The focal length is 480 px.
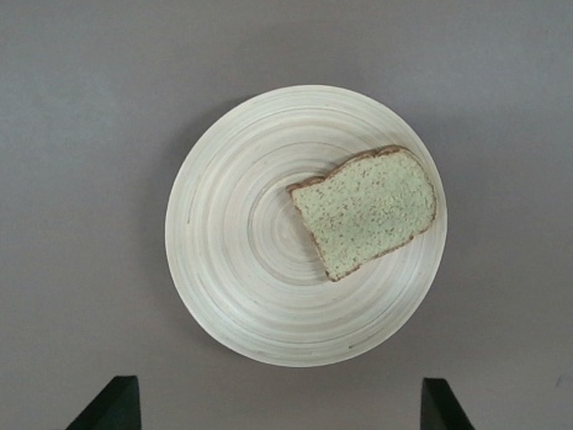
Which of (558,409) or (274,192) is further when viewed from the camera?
(558,409)

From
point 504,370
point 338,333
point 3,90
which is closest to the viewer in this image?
point 3,90

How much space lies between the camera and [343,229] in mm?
513

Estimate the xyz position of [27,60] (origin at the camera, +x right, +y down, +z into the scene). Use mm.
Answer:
(-241, -144, 459)

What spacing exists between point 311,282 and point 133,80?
0.920ft

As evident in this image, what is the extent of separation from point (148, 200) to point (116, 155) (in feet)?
0.177

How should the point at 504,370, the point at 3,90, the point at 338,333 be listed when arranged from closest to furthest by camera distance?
1. the point at 3,90
2. the point at 338,333
3. the point at 504,370

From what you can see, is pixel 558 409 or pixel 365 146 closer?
pixel 365 146

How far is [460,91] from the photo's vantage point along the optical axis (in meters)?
0.547

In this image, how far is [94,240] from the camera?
0.499m

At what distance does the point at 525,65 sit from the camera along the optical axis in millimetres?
556

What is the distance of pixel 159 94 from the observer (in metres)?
0.487

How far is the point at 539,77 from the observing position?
22.13 inches

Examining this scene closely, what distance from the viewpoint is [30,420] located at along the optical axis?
0.516 meters

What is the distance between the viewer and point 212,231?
0.498 meters

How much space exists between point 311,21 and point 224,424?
46.5 centimetres

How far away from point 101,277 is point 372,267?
0.963 ft

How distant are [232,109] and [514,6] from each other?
1.162ft

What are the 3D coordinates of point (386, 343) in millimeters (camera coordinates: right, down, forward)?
(125, 160, 587)

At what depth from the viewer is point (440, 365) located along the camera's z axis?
1.990 ft

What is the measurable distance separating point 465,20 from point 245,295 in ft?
1.291

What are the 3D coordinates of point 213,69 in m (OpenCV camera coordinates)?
(-0.073, -0.148, 0.493)

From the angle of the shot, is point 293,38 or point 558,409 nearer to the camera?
point 293,38
